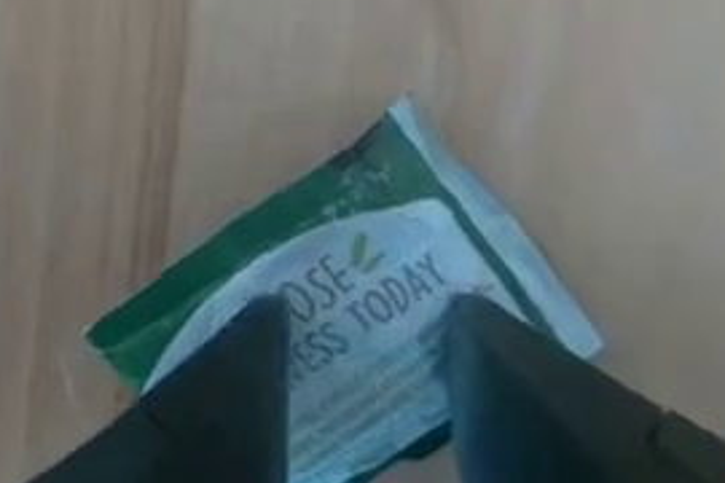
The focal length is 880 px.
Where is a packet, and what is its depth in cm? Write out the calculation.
Location: (382, 234)
Edges: (252, 210), (428, 453)
Size in the image = √((428 - 252)² + (453 - 210)²) = 300 px
Actual size ≈ 3.4 cm
Depth = focal length × actual size / size in the image = 880 × 3.4 / 300 = 10.0 cm
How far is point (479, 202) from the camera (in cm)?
9.5
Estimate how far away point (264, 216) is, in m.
0.10
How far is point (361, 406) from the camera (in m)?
0.10
